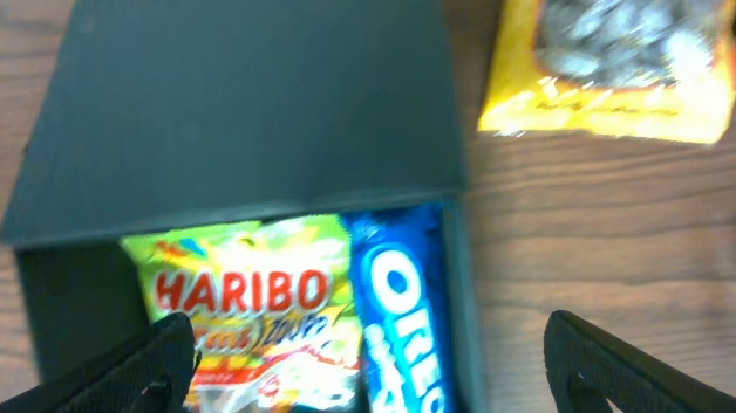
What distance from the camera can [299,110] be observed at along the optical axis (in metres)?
0.153

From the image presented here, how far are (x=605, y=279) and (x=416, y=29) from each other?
0.533ft

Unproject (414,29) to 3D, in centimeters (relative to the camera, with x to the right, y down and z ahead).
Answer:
(1.9, -7.3, 15.6)

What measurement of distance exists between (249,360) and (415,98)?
163 mm

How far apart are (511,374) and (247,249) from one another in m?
0.165

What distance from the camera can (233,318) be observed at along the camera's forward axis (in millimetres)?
212

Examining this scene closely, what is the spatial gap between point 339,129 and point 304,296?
0.101 meters

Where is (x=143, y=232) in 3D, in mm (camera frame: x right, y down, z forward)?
(-91, 10, 152)

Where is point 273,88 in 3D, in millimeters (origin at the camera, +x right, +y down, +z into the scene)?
(-40, -50, 160)

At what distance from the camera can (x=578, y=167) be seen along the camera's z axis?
0.658ft

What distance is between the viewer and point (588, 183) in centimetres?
20.0

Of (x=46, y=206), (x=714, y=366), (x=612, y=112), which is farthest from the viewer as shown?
(x=714, y=366)

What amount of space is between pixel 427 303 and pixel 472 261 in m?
0.048

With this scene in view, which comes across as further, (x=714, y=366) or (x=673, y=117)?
(x=714, y=366)

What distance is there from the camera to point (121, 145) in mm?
165

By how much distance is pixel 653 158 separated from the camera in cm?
19.5

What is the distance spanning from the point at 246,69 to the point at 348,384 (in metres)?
0.169

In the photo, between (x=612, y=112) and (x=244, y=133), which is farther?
(x=612, y=112)

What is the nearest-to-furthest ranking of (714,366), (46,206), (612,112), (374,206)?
1. (374,206)
2. (46,206)
3. (612,112)
4. (714,366)

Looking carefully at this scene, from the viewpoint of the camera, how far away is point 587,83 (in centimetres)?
17.7

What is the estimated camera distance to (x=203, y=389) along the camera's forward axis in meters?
0.209

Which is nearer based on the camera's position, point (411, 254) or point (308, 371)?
point (411, 254)

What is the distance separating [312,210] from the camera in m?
0.141
